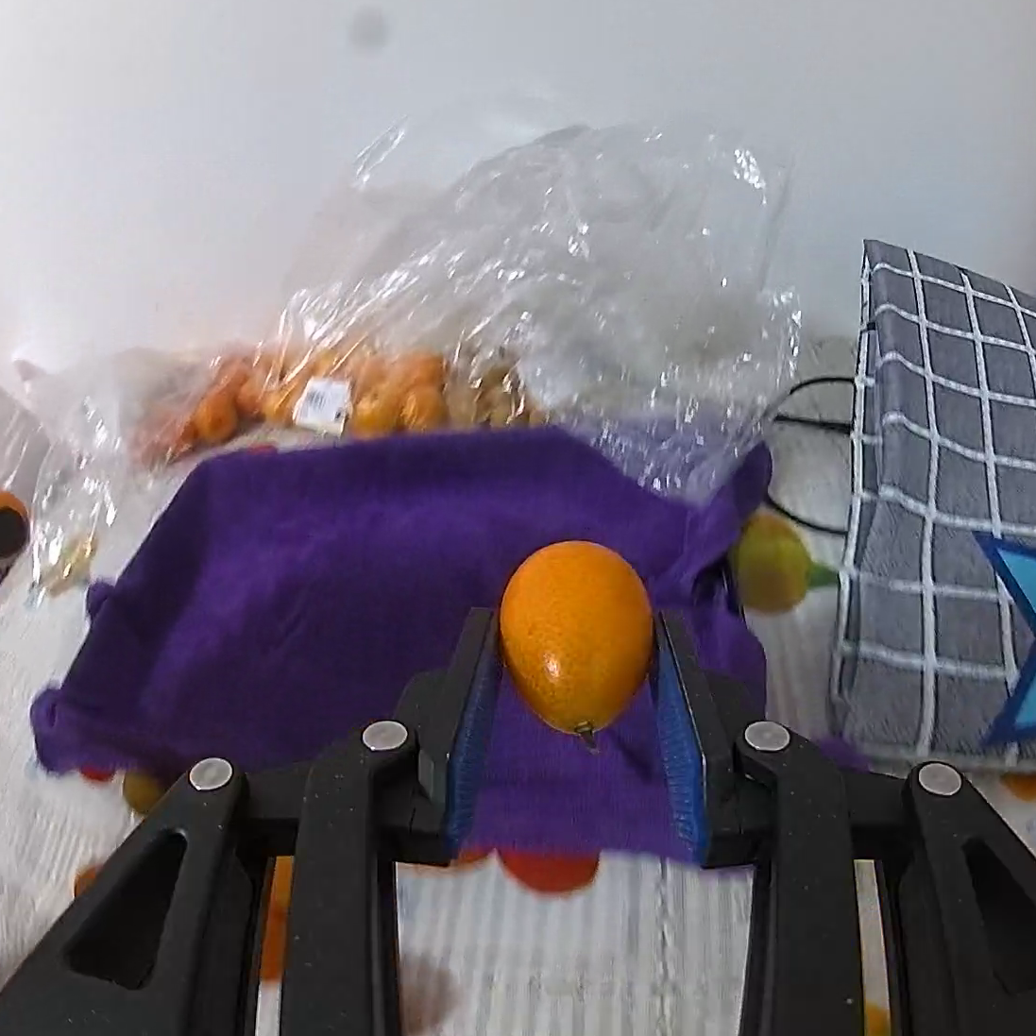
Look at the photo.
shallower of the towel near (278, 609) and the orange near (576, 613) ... the orange
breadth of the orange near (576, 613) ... 0.032 m
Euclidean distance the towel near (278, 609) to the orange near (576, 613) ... 0.241 m
